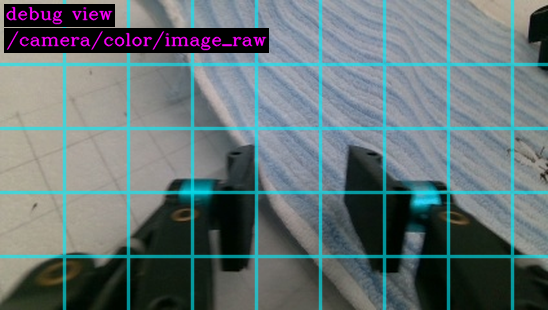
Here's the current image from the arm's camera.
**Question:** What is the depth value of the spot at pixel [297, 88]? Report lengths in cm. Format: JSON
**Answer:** {"result_cm": 14.6}

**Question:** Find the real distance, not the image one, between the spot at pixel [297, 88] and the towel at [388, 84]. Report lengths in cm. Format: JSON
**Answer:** {"result_cm": 5.6}

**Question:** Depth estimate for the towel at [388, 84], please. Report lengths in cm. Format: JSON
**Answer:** {"result_cm": 16.2}

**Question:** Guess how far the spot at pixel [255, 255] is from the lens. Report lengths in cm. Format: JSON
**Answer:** {"result_cm": 10.1}

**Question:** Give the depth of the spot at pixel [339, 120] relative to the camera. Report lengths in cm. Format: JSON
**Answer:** {"result_cm": 13.3}

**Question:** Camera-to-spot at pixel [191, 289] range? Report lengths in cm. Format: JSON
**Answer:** {"result_cm": 4.8}

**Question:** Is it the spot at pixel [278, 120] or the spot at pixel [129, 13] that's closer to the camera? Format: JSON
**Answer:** {"result": "spot at pixel [278, 120]"}

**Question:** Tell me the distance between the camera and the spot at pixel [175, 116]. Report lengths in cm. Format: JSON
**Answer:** {"result_cm": 12.7}

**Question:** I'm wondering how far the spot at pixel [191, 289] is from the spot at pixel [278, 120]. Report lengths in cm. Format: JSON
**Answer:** {"result_cm": 8.4}

